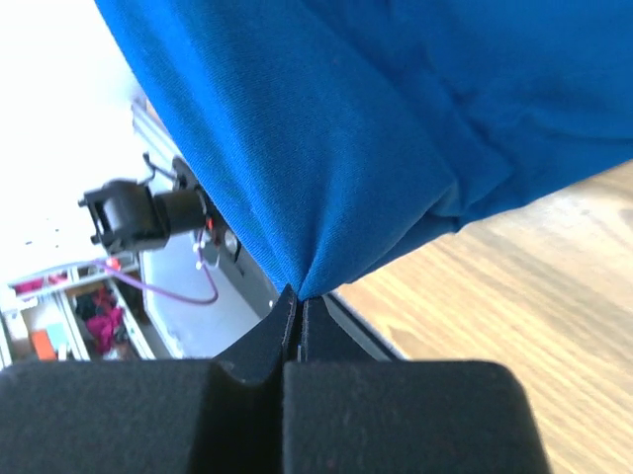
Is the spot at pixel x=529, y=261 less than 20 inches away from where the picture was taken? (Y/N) Y.
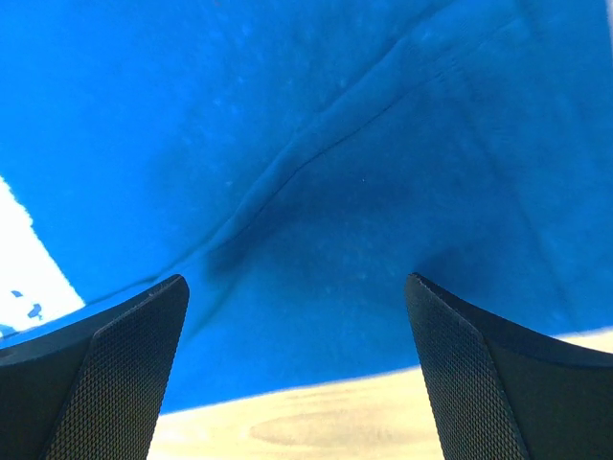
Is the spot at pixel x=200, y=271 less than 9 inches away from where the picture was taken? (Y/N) Y.
